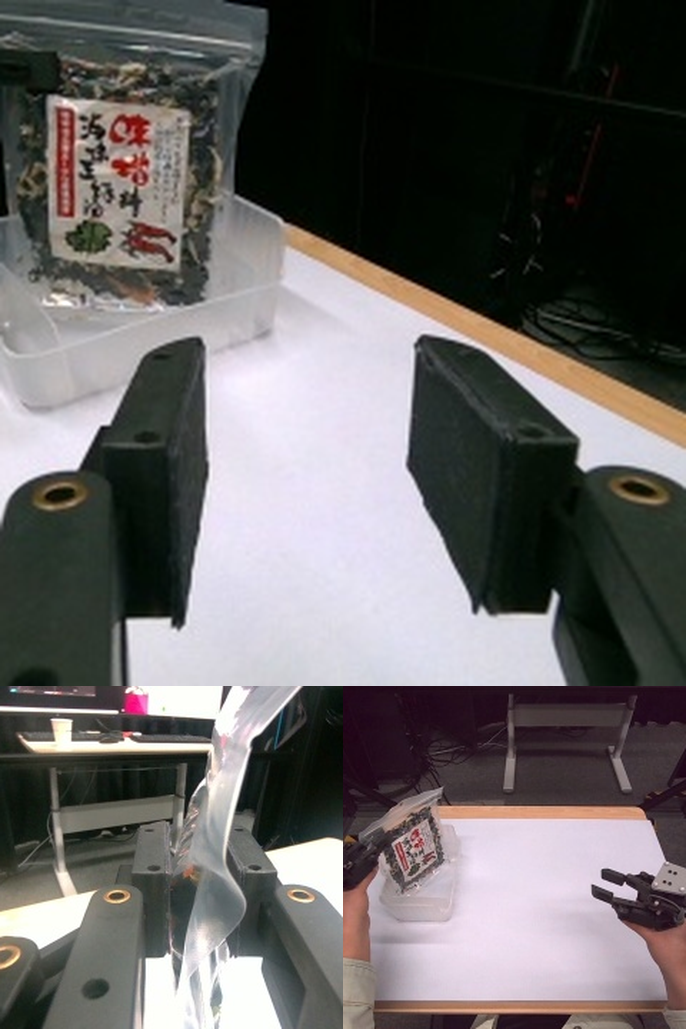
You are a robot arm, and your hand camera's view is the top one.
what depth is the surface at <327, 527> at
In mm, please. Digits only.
344

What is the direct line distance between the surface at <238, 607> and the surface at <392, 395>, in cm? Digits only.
20.5

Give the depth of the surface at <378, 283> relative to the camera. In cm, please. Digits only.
63.5

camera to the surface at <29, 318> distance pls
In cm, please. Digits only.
45.8

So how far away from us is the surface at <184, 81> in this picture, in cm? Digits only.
41.8

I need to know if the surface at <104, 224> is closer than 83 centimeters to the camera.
yes

